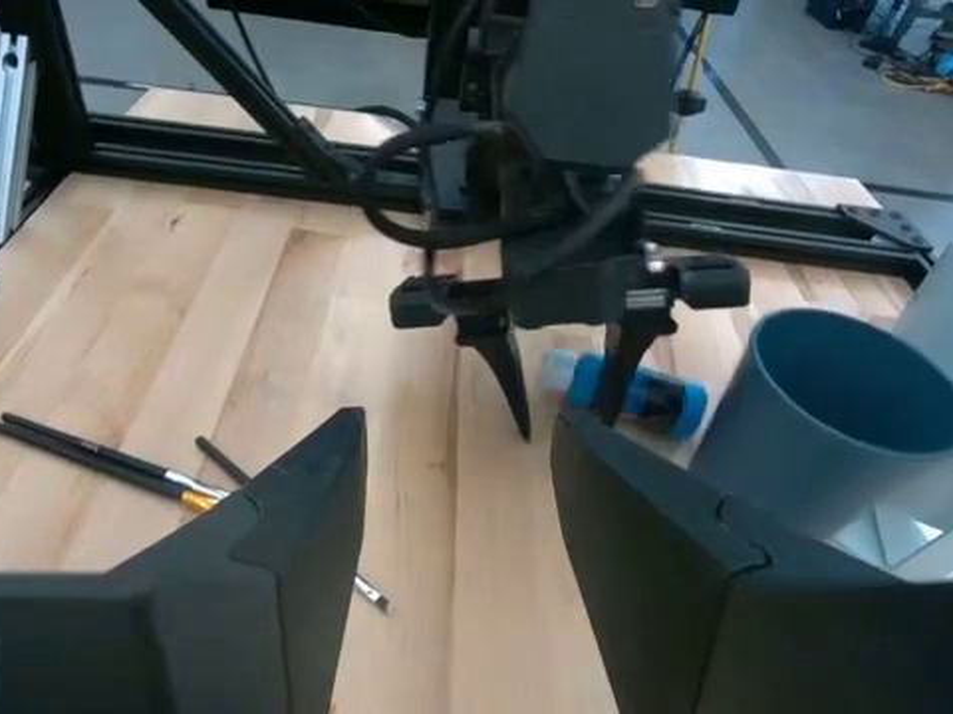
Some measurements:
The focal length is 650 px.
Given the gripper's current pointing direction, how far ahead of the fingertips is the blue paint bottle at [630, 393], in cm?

about 25.0 centimeters

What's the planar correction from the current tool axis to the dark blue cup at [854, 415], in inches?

right by 7.4 inches, down by 2.6 inches

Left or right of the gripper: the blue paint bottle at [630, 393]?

right

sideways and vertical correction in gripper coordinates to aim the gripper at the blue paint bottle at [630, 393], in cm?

right by 11.8 centimeters, down by 9.4 centimeters

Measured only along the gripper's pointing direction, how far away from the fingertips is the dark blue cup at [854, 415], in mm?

about 162 millimeters

